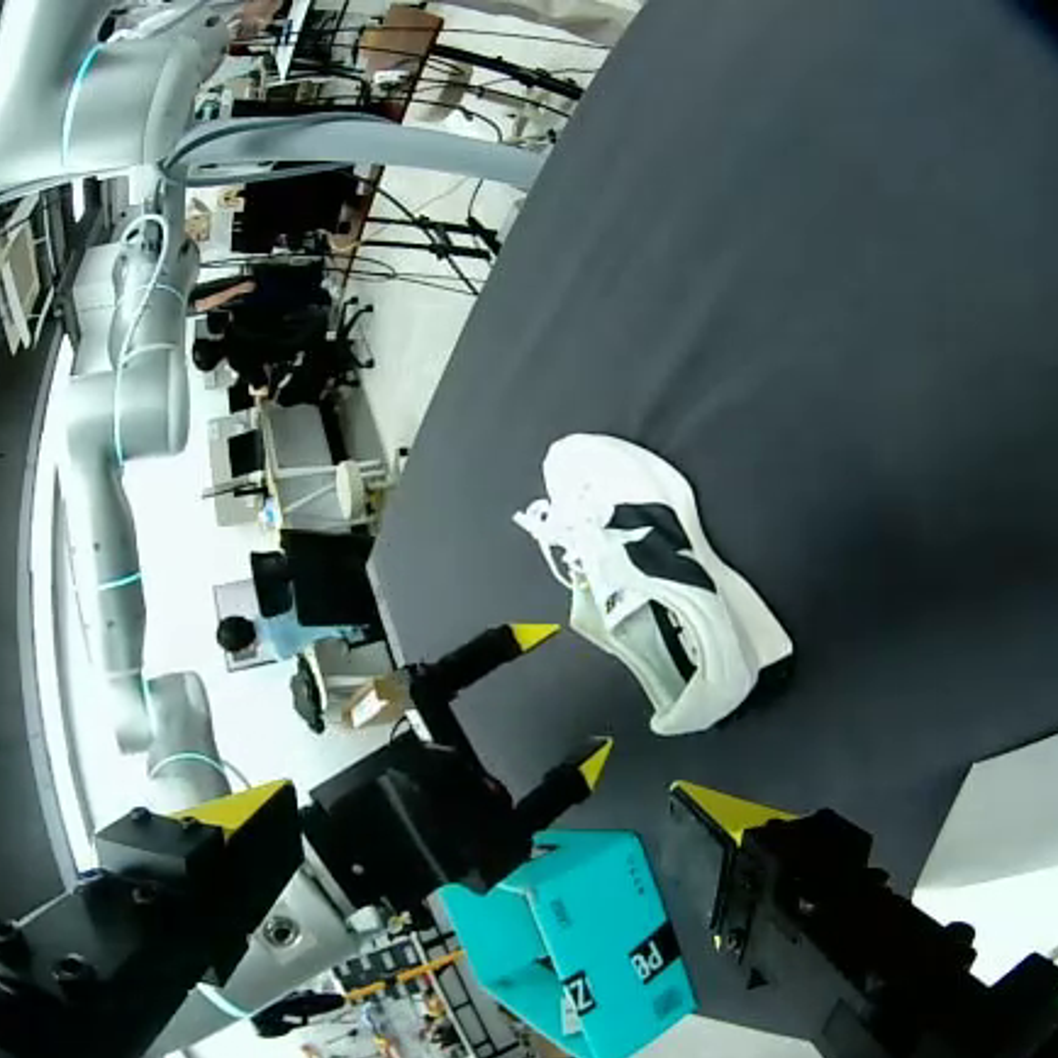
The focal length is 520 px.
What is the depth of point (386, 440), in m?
3.190
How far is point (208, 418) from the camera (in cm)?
374.4
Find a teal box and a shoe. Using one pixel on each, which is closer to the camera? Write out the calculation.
Teal box: at (571, 939), depth ≈ 45.9 cm
Shoe: at (615, 525), depth ≈ 38.8 cm
Depths: 38.8 < 45.9
Answer: shoe
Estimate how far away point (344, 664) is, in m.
2.788
